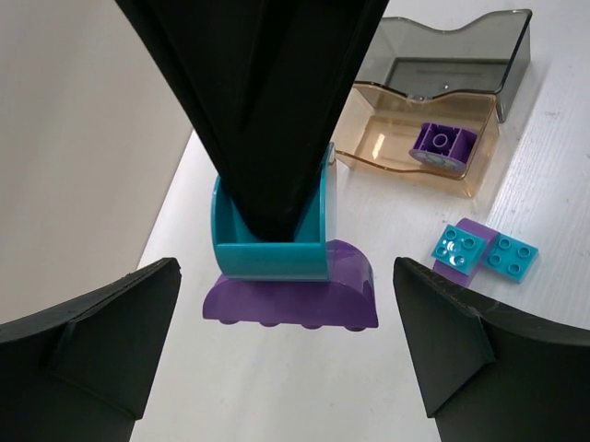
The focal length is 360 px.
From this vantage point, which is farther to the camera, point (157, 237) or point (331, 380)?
point (157, 237)

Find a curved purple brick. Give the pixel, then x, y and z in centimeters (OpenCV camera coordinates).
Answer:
(290,296), at (-0.2, 2.4, 12.4)

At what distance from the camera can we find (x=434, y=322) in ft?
0.347

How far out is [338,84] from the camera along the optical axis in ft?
0.278

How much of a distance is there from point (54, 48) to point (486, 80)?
53.4cm

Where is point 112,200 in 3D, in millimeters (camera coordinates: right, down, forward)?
(-301, -42, 582)

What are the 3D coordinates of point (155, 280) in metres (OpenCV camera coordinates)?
(-0.050, 0.019, 0.127)

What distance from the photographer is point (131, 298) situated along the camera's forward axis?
0.110m

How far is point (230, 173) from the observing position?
10.1 cm

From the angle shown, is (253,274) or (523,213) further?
(523,213)

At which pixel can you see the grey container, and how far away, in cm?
(442, 38), 38.0 cm

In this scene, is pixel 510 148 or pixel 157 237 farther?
pixel 157 237

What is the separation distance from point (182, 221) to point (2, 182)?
0.800 feet

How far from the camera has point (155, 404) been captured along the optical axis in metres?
0.533

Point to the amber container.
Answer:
(396, 169)

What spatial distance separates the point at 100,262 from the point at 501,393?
25.30 inches

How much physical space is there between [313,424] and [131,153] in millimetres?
483

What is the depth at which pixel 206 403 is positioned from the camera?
480mm

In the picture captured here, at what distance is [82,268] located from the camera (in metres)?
0.577

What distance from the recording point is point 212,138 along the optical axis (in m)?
0.096
